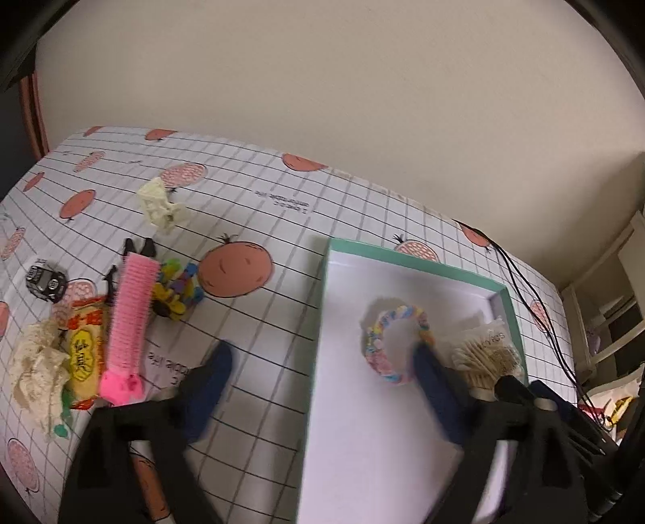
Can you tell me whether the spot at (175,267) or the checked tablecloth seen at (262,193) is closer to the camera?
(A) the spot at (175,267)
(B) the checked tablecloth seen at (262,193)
(A)
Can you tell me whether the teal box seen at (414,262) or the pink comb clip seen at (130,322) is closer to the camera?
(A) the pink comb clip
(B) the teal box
(A)
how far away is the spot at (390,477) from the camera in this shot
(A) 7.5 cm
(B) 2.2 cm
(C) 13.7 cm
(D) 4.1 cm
(C)
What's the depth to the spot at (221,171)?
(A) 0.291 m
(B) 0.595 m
(A)
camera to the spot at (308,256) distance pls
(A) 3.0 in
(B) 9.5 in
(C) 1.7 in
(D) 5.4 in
(B)
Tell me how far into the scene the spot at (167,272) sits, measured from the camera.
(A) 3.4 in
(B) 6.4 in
(B)
